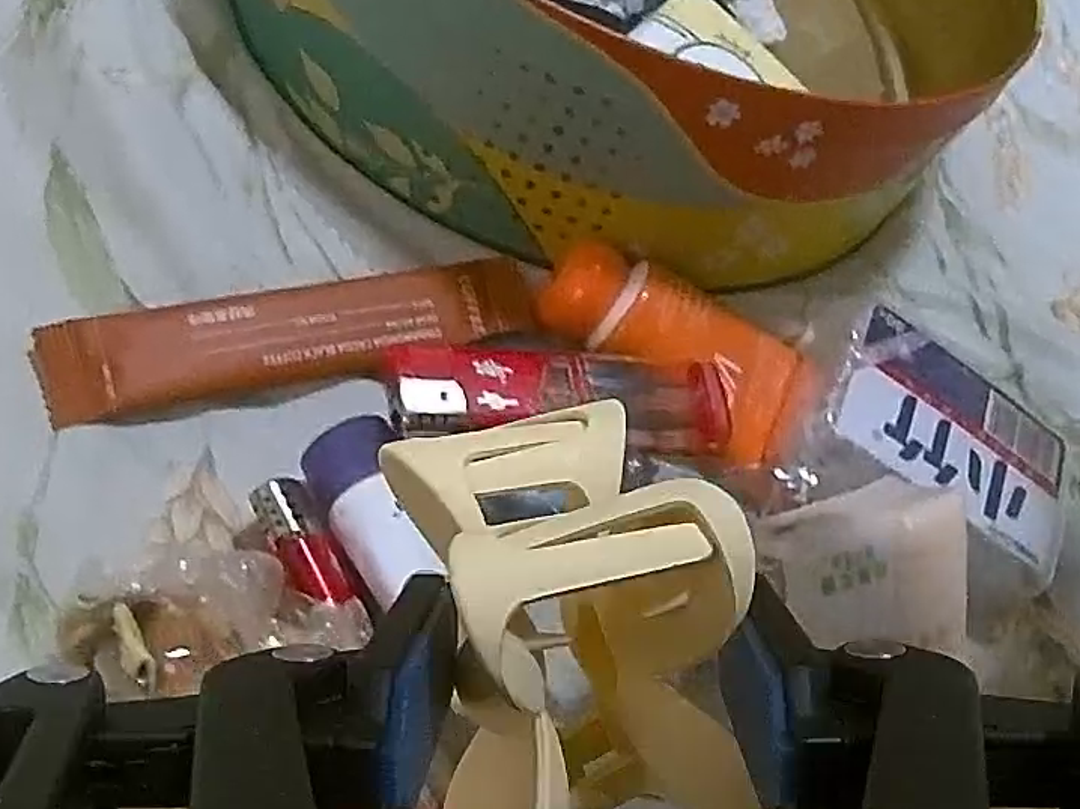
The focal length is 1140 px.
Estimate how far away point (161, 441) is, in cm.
24.1
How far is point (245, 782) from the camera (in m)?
0.077
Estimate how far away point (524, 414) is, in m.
0.253
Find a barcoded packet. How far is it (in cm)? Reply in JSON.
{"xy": [964, 445], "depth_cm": 29.6}
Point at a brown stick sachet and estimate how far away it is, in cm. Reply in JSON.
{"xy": [280, 343], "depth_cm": 26.2}
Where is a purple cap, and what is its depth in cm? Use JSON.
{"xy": [346, 457], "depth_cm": 24.4}
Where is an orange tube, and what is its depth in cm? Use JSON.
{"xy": [679, 333], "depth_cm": 29.5}
